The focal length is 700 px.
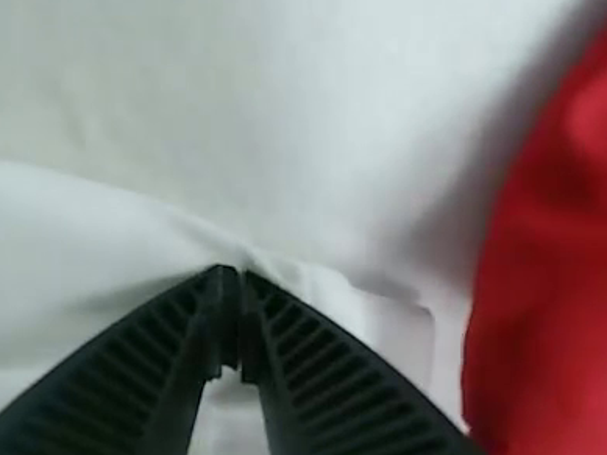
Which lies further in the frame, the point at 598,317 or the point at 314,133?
the point at 314,133

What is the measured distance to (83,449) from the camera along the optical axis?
0.09 meters

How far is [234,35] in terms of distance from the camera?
11.2 cm

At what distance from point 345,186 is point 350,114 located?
0.041ft

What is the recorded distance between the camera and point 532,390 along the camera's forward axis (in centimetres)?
9.6

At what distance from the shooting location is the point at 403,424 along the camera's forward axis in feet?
0.31

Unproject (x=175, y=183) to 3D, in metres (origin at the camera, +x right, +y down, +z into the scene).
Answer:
(-0.022, -0.008, 0.118)

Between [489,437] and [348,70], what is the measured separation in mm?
59

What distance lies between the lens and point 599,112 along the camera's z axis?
0.11m

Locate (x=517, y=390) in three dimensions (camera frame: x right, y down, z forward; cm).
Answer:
(2.9, 2.2, 9.8)

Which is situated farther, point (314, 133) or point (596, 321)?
point (314, 133)

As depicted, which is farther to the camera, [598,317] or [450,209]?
[450,209]

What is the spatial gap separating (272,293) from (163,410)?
32 millimetres

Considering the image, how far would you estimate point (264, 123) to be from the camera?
0.12 meters

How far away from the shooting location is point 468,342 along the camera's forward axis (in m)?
0.11

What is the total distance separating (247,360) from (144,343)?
0.02 m

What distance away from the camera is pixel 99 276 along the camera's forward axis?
122 mm

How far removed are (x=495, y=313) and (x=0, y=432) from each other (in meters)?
0.07

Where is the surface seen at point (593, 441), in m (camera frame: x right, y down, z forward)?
(0.038, 0.028, 0.095)

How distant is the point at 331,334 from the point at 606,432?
0.04 m

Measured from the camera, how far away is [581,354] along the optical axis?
96mm
